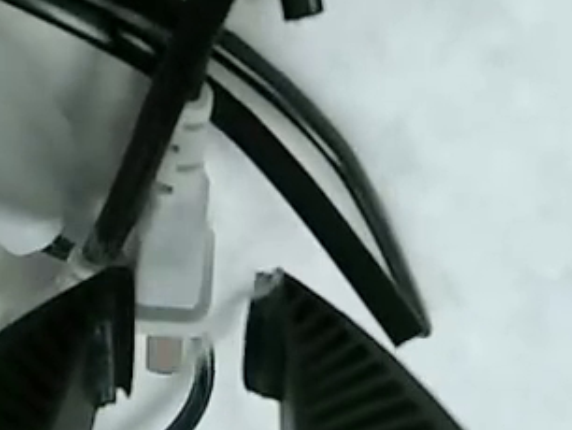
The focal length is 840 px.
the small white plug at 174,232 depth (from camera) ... 12.6 cm.
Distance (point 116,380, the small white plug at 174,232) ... 2.4 cm.
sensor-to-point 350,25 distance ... 12.1 cm.
